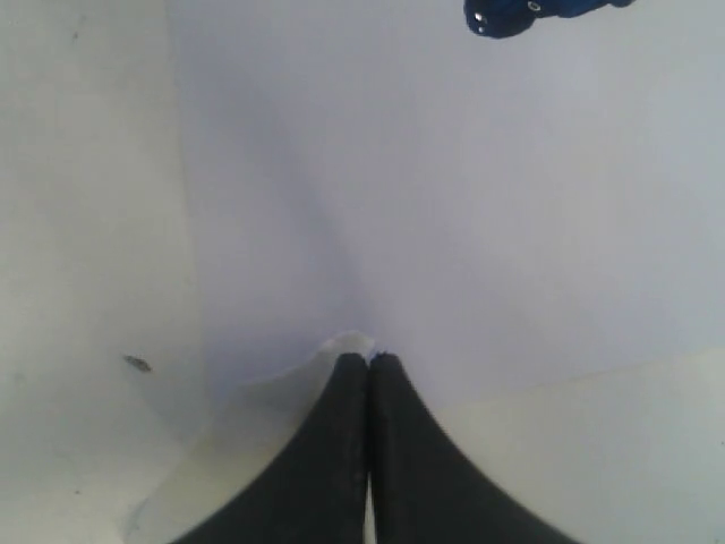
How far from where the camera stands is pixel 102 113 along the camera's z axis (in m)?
0.11

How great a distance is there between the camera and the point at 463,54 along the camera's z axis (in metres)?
0.13

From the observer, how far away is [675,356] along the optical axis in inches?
6.19

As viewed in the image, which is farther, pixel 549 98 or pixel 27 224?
pixel 549 98

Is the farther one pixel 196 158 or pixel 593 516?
pixel 593 516

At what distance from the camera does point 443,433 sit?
8.6 cm

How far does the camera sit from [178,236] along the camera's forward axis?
0.11 m

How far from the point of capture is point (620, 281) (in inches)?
5.88

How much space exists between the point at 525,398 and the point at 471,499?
3.11 inches

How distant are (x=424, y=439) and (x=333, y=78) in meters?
0.08

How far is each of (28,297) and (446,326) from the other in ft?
0.29

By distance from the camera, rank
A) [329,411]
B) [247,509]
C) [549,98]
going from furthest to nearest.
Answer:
[549,98]
[329,411]
[247,509]

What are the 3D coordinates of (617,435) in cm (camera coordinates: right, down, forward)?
(6.9, 5.1, 15.2)

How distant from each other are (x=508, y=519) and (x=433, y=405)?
7.0cm

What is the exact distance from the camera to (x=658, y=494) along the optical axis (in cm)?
15.9

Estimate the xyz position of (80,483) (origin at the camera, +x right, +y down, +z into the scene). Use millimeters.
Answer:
(-54, 46, 109)

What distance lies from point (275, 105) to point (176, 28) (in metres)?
0.02

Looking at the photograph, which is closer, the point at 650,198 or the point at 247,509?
the point at 247,509

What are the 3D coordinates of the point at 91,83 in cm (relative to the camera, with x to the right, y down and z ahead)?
(-5.1, -3.1, 10.7)

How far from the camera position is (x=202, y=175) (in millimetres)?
114

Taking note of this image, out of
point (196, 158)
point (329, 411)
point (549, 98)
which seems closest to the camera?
point (329, 411)

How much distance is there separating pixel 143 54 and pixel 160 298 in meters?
0.05

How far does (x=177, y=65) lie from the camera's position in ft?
0.36
